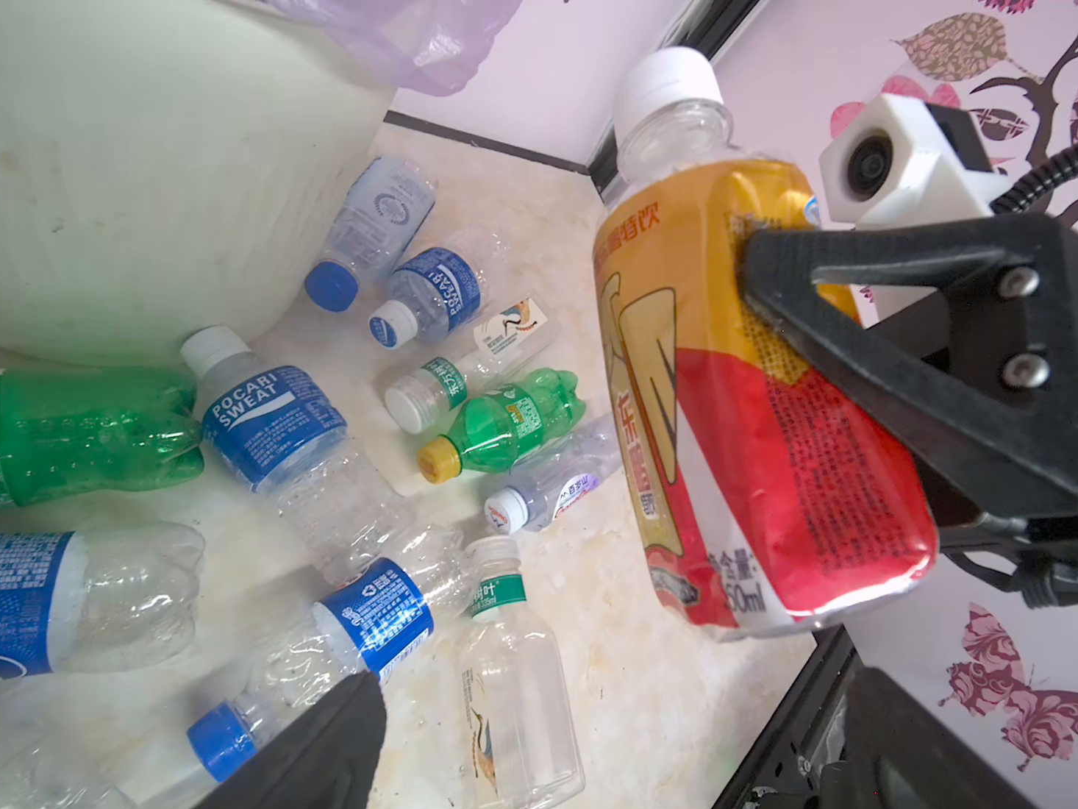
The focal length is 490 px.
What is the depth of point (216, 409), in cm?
27.3
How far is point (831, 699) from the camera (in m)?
0.601
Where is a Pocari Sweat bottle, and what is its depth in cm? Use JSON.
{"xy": [276, 427], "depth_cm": 27.8}
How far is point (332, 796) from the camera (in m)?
0.083
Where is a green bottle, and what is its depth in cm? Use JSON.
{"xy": [119, 424], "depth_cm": 24.1}
